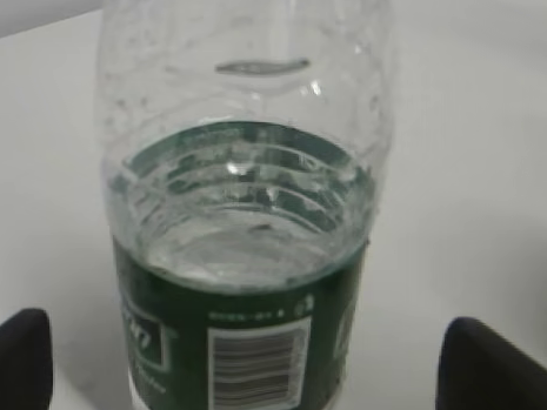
1. What distance separates point column 26, row 38 from the camera? Use inches.
15.0
2. How far apart, point to point, are point column 82, row 170 and point column 371, row 187? Use inches.
5.3
3. Measured from the camera, is point column 426, row 17 farther than point column 60, row 405? (yes/no)
yes
4. Point column 371, row 187 further away than point column 498, row 342? (yes/no)
yes
